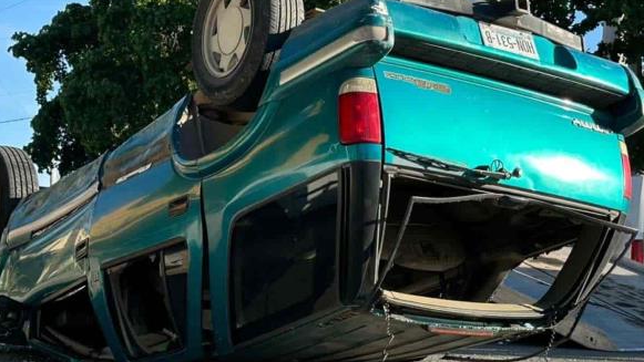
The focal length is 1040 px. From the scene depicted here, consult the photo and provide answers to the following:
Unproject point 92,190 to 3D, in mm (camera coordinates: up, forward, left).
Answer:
(-63, 6775, 1462)

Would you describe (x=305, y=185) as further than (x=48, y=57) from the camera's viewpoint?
No

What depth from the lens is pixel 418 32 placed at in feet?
15.7

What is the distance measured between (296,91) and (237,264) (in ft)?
3.13

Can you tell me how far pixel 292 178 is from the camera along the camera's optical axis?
4903 millimetres

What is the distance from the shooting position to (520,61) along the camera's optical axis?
508 cm

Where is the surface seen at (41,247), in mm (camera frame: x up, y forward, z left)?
(-449, 7208, 1893)

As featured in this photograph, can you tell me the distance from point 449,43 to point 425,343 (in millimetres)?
1678

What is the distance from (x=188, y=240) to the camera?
18.2ft

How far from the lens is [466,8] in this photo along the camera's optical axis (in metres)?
5.11

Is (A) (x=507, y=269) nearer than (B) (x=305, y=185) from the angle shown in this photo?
No

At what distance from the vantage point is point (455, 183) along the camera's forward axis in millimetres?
4775

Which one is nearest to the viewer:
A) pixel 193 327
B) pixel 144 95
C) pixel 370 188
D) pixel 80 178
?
pixel 370 188

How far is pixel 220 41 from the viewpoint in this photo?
5578 mm

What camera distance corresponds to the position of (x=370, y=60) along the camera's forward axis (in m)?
4.61

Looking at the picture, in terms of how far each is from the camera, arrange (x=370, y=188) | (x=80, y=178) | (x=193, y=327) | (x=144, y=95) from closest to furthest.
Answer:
(x=370, y=188)
(x=193, y=327)
(x=80, y=178)
(x=144, y=95)

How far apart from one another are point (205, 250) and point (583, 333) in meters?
4.29

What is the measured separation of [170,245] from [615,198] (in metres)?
2.40

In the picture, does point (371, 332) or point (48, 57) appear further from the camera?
point (48, 57)

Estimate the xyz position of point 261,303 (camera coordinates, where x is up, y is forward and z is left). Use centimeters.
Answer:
(-61, 523, 30)

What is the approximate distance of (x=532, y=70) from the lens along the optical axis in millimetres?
5135

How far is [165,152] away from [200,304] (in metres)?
0.94

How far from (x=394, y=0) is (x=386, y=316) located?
1478mm
